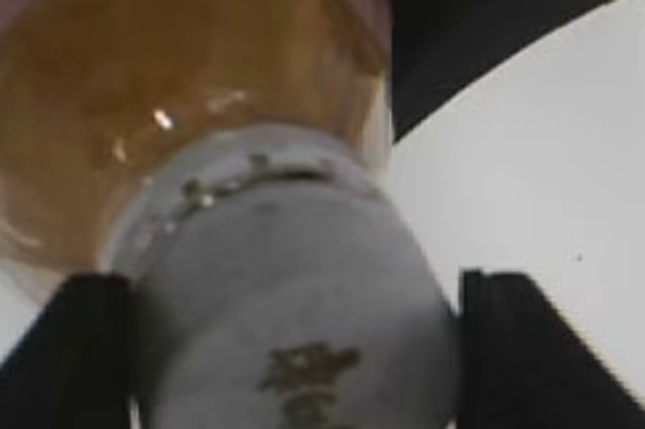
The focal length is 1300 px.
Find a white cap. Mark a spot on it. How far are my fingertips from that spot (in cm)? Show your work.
Where the fingertips would meet: at (299, 379), depth: about 12.1 cm
White cap: at (297, 347), depth: about 10.9 cm
Ahead = object depth - fingertip depth = 10.9 - 12.1 = -1.2 cm
Right of the fingertips: about 0.0 cm
Down from the fingertips: about -0.5 cm
Distance = sqrt(ahead^2 + right^2 + down^2) = sqrt((-1.2)^2 + 0.0^2 + (-0.5)^2) = 1.3 cm
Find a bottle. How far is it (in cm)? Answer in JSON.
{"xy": [142, 86], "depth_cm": 13.7}
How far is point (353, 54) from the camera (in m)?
0.152
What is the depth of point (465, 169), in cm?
38.9
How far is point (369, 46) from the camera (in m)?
0.156
